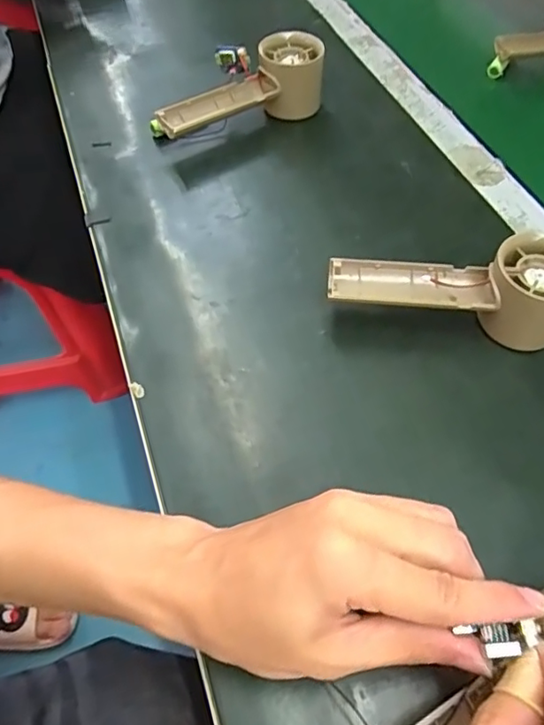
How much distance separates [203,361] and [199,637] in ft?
0.549

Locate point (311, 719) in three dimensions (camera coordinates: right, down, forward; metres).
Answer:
(0.018, 0.155, 0.253)

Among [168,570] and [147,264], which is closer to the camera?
[168,570]

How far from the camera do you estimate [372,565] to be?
0.201m

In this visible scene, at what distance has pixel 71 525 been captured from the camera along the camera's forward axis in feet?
0.873

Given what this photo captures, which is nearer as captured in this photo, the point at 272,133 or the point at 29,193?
the point at 272,133

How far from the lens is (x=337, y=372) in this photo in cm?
34.9

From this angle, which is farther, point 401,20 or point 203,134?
point 401,20

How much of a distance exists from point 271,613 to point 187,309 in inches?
8.60

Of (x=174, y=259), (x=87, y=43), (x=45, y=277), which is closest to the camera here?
(x=174, y=259)

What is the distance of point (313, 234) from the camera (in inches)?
16.23

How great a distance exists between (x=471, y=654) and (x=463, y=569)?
3.0 cm

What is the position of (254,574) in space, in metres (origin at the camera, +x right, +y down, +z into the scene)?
(-0.006, 0.080, 0.218)

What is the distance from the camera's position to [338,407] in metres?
0.336

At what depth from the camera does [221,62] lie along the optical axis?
0.473 meters

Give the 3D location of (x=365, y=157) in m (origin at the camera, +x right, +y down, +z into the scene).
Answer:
(0.082, -0.179, 0.464)

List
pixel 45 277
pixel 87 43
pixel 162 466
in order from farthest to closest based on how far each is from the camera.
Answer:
pixel 45 277 → pixel 87 43 → pixel 162 466

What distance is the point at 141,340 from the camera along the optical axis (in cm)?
36.7

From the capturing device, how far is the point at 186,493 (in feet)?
1.041

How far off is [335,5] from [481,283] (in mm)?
463

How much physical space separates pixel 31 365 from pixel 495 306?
0.981 metres

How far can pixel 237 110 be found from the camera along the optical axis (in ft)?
1.520

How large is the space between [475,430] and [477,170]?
0.805 feet
